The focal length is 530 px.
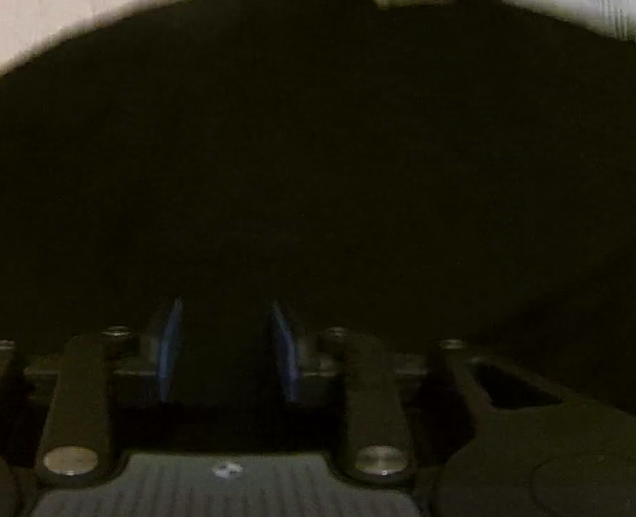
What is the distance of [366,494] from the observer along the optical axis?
0.206 ft

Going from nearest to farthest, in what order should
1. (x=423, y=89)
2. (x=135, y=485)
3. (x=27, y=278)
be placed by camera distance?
(x=135, y=485)
(x=27, y=278)
(x=423, y=89)

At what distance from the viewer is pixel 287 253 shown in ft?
0.543

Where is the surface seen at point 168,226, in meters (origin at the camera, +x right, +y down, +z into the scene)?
(-0.048, -0.010, 0.164)

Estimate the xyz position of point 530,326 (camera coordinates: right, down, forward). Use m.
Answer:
(0.073, 0.024, 0.168)

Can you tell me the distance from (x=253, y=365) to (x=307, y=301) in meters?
0.026

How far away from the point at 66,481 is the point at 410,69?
8.22 inches

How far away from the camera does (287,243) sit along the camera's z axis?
0.167m

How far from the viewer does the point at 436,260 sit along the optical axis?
175 mm

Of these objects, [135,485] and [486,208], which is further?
[486,208]

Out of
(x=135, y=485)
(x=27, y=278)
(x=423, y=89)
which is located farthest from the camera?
(x=423, y=89)

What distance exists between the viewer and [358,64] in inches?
8.47

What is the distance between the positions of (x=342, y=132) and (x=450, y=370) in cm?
12.5

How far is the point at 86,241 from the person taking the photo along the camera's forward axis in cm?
15.7

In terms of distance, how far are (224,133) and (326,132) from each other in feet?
0.125

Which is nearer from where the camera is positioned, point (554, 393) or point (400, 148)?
point (554, 393)

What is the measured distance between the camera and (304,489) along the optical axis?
63 millimetres

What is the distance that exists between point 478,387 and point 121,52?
0.184m

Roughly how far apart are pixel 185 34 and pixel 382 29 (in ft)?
0.299

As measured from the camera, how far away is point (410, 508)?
2.37 inches

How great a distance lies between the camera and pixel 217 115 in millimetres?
188

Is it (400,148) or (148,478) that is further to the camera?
(400,148)

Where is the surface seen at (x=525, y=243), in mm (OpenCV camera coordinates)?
(78, -4, 187)
